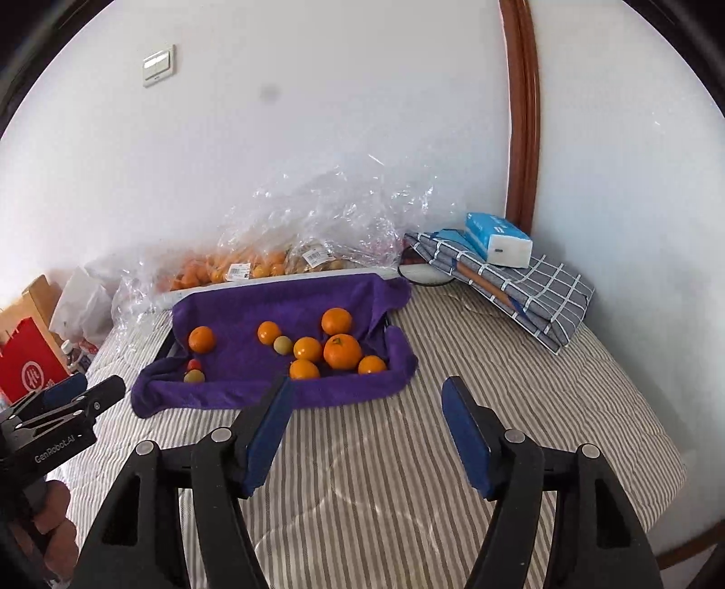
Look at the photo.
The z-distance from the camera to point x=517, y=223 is 61.0cm.
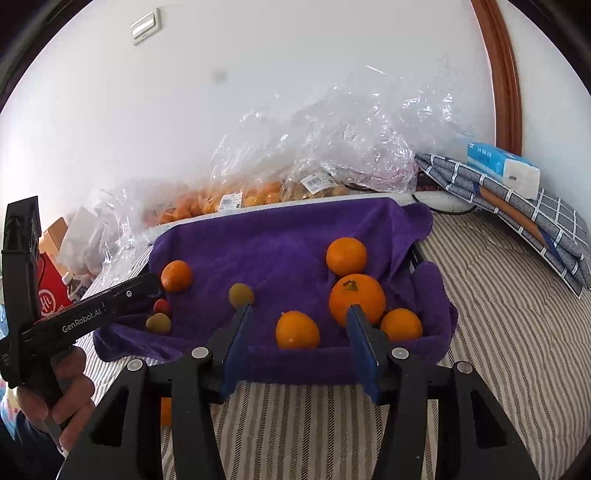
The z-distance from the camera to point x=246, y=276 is 25.0cm.
